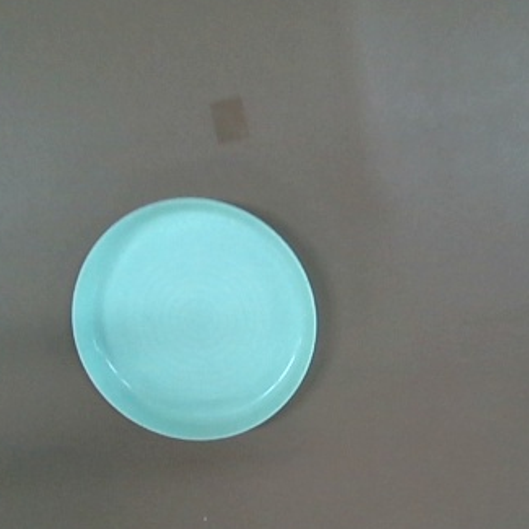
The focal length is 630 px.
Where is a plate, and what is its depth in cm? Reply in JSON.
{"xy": [192, 300], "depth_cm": 48.7}
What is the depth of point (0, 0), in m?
0.443
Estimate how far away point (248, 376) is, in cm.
49.9
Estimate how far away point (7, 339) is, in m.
0.497
